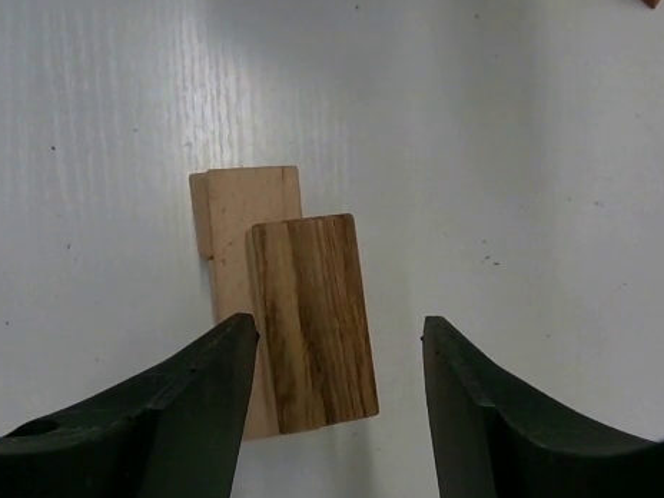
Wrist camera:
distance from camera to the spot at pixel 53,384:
213 mm
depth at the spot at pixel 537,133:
255 mm
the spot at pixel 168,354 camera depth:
221 mm
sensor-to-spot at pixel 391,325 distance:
239 mm
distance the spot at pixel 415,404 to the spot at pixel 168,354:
105 mm
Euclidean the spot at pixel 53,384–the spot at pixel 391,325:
133 mm
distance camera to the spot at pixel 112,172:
219 mm
